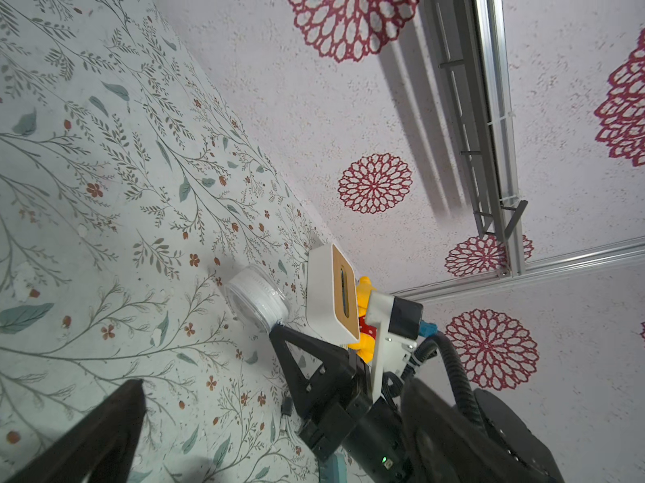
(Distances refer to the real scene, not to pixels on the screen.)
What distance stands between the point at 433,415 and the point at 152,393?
246mm

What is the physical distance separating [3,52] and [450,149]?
26.77 inches

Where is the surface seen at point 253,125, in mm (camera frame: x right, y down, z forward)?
(-144, -224, 539)

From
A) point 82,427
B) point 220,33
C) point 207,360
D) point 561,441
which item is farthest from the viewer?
point 561,441

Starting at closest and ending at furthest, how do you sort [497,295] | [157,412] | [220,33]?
[157,412], [220,33], [497,295]

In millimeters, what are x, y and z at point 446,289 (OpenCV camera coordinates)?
(385, 144, 940)

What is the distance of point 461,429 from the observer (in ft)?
0.258

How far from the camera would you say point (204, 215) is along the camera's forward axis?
0.342 metres

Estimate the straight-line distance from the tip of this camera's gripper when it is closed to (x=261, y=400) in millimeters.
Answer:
296

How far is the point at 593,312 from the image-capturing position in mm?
784

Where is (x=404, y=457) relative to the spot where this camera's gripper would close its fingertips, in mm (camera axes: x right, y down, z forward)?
(77, 106, 128)

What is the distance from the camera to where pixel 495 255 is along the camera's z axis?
855 mm

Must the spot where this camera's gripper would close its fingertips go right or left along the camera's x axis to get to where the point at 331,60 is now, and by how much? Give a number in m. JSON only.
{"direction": "right", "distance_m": 0.028}

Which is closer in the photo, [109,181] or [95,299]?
[95,299]

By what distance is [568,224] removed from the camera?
0.765 m

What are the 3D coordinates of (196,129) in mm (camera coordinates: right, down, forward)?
(-188, -157, 378)

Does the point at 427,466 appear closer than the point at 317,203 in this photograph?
Yes

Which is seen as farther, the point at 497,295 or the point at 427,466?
the point at 497,295

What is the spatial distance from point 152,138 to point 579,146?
0.767 meters

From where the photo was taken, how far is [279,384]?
383 mm

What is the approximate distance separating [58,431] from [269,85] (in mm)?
534

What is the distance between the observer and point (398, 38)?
46.4 cm

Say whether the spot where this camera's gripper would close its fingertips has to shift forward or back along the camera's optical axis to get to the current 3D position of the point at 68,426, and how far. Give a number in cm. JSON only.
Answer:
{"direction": "forward", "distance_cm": 7.3}

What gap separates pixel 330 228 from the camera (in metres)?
0.782

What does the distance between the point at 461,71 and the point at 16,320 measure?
0.557 m

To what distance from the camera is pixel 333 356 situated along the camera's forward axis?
0.254m

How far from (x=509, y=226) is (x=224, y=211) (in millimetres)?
604
